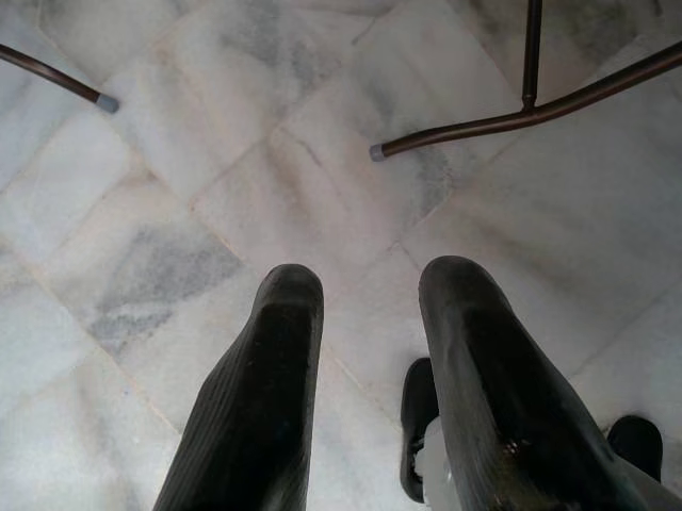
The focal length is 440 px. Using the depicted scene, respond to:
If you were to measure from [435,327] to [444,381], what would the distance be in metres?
0.01

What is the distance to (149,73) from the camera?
740mm

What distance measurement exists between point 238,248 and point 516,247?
1.395 feet

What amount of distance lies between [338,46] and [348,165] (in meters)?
0.21

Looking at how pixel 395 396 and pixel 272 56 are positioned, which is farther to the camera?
pixel 272 56

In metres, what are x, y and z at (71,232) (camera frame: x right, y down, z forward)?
(-0.437, -0.034, 0.701)

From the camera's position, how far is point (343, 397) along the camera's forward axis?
2.086 feet

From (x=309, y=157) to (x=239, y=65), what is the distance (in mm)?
205

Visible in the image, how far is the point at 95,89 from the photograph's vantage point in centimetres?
74.2

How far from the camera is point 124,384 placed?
0.66m

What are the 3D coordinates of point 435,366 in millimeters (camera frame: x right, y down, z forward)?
(19, 23, 89)

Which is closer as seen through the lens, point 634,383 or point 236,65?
point 634,383

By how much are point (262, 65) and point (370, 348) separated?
0.50 m

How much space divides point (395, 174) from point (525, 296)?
0.27 m

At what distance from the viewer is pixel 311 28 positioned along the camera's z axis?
0.74 m

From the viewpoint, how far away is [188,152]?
711mm

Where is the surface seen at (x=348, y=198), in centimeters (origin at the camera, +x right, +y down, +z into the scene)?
(0.9, -8.6, 68.4)

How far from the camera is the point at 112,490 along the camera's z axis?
639 mm

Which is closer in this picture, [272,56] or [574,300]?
[574,300]

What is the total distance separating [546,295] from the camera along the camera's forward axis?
64.6 centimetres

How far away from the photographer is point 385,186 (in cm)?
68.4
